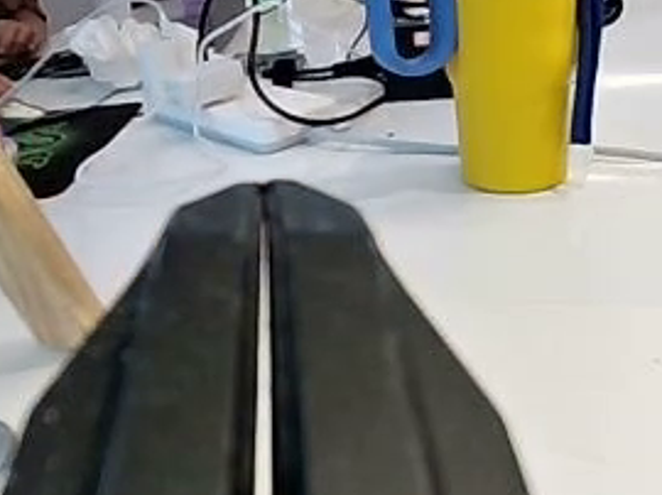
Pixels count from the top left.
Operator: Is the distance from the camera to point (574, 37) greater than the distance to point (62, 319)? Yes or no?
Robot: yes
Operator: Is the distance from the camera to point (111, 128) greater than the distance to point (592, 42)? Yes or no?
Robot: yes
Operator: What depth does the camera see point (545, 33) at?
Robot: 44.1 centimeters
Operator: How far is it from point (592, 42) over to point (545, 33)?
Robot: 2.9 centimeters
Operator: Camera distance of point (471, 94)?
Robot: 47.4 centimeters
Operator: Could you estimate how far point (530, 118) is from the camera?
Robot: 46.7 centimeters
